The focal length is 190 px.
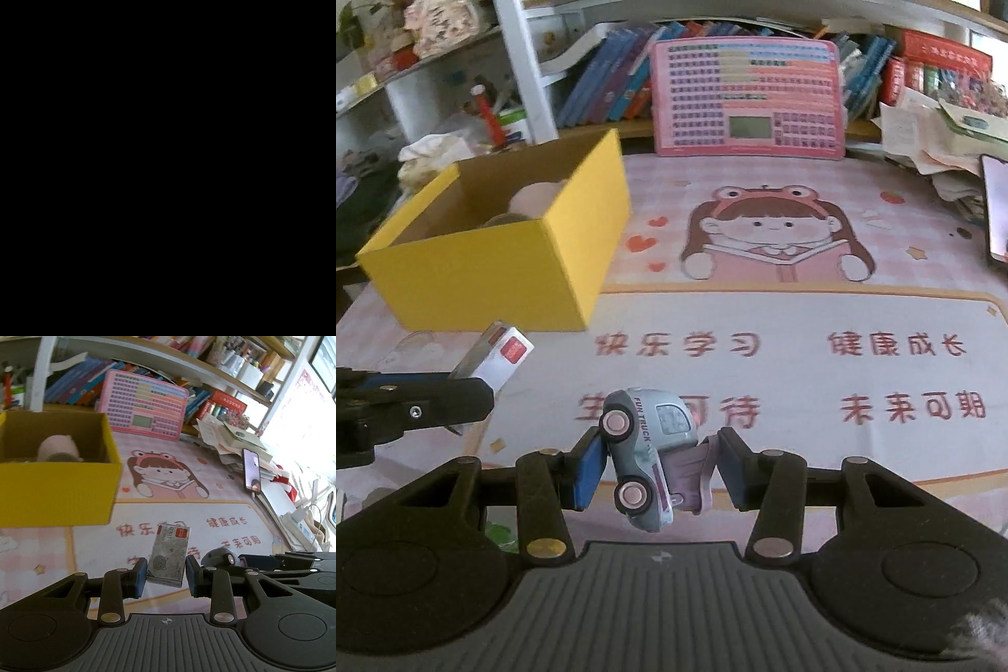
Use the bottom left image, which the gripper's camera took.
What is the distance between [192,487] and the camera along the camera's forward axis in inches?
19.69

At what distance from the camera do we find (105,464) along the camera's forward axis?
228 mm

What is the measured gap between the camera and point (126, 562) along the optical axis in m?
0.27

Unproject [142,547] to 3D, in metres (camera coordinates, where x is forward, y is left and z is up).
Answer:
(0.302, 0.041, -0.070)

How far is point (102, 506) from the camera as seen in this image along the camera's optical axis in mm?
276

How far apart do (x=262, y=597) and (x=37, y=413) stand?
44.6 cm

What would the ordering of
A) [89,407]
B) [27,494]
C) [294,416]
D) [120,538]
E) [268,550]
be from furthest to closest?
1. [294,416]
2. [89,407]
3. [268,550]
4. [120,538]
5. [27,494]

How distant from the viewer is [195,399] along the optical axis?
2.372 feet

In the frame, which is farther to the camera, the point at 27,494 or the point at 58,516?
the point at 58,516

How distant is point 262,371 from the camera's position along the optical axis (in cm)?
59.6

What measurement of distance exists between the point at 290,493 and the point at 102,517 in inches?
47.17

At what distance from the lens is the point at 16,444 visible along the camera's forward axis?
31.5cm

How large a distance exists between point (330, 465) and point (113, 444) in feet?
9.12

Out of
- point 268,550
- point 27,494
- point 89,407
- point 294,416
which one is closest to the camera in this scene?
point 27,494

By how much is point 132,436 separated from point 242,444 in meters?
0.39

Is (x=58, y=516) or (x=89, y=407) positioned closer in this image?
(x=58, y=516)

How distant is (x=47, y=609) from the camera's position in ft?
0.18

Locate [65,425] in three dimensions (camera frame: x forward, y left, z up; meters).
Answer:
(0.345, 0.217, 0.169)

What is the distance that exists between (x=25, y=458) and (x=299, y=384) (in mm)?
1631

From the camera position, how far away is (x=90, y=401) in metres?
0.58

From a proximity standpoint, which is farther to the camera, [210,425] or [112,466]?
[210,425]

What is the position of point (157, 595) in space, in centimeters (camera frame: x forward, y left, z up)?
(24.9, 1.4, -12.8)

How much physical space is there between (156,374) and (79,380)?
11.05 inches
